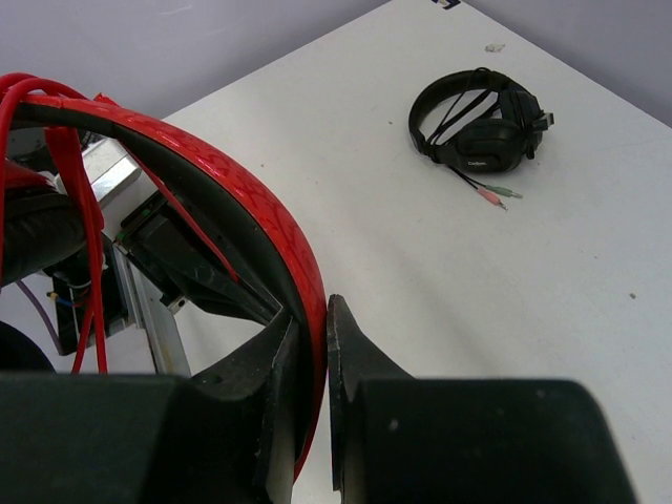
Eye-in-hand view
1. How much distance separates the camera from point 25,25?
0.624 metres.
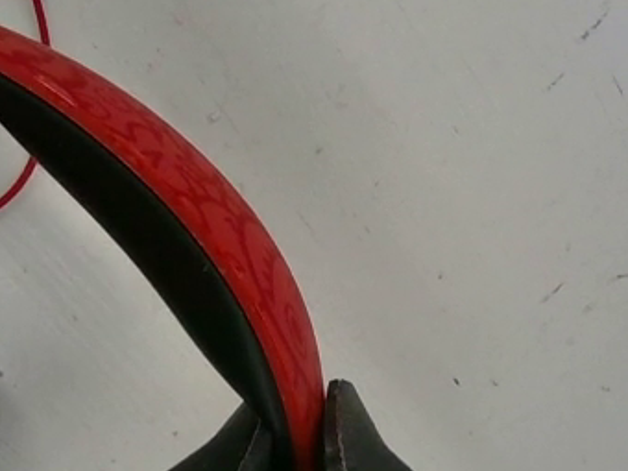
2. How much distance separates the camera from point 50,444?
0.283 metres.
